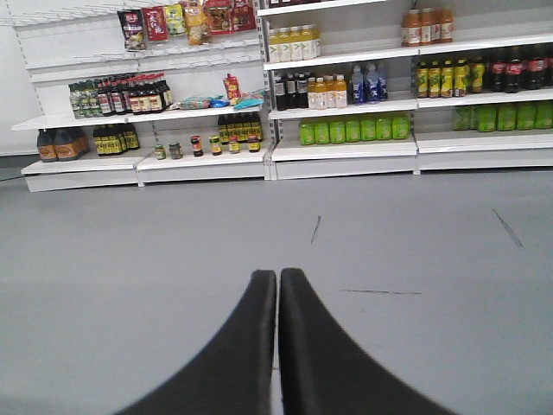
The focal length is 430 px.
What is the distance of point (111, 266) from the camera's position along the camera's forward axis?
1.960 m

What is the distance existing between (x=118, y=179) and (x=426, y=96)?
6.671ft

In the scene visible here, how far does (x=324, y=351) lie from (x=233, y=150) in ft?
9.080

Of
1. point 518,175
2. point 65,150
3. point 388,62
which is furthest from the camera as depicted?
point 65,150

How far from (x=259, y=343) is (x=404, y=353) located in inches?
53.02

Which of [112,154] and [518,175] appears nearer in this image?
[518,175]

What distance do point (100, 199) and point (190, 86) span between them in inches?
38.03

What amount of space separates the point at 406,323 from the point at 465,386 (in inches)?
10.76

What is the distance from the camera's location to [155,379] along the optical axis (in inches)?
51.50

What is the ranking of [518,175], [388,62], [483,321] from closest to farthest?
[483,321]
[518,175]
[388,62]

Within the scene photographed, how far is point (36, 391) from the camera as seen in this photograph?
4.323 ft

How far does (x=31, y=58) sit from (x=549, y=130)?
3398mm

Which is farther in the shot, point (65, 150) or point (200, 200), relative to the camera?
point (65, 150)

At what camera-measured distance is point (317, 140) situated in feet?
9.021

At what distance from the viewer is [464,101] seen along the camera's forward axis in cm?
238.9

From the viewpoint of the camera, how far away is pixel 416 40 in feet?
7.943

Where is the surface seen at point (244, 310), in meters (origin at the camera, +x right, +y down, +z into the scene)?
(-0.007, 0.025, 0.093)

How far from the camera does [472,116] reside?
8.586ft

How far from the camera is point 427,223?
1987 mm

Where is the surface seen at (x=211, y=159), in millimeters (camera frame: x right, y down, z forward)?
(-415, -232, 2775)

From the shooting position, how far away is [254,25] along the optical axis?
106.02 inches

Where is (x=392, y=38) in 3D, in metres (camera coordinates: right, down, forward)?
(0.713, -0.952, 2.604)

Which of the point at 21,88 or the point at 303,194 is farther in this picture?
the point at 21,88
